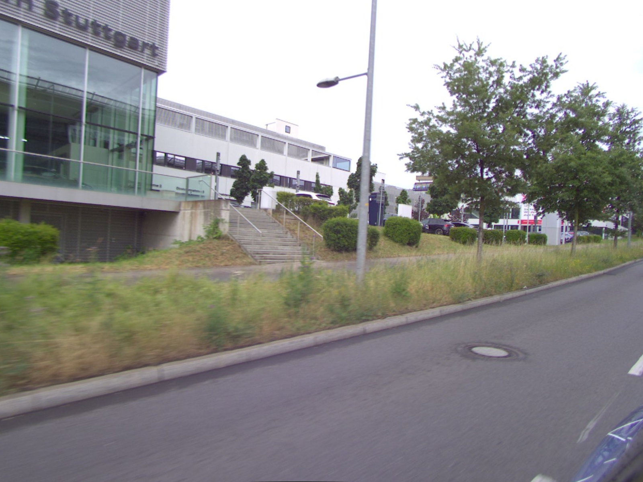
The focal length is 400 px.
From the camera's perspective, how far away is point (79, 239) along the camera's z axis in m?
17.3

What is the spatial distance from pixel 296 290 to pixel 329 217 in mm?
13457

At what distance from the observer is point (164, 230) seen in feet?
57.8

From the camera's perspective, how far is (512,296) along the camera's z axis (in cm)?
1062

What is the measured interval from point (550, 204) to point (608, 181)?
3189mm

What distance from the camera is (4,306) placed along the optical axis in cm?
425

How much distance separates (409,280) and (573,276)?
28.9ft

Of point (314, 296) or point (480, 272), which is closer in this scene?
point (314, 296)

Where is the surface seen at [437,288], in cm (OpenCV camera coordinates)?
(264, 105, 929)

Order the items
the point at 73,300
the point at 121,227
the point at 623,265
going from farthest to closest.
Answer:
1. the point at 623,265
2. the point at 121,227
3. the point at 73,300

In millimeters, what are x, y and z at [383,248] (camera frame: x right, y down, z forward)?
(3057, 331, 20043)

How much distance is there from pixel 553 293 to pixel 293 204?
11641mm

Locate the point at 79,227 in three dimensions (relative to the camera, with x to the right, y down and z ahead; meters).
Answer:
(-10.83, -0.60, 17.26)

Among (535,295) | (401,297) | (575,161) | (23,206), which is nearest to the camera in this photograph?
(401,297)

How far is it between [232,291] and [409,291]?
13.5ft

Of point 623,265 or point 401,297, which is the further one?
point 623,265

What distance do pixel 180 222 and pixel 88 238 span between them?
15.5ft

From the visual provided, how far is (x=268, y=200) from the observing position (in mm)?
18649

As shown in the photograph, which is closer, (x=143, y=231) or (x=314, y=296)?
(x=314, y=296)

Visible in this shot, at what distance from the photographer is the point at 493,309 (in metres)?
8.73

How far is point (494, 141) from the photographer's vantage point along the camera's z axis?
1197 centimetres

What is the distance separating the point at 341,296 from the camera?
698 cm

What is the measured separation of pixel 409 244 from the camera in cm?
2231
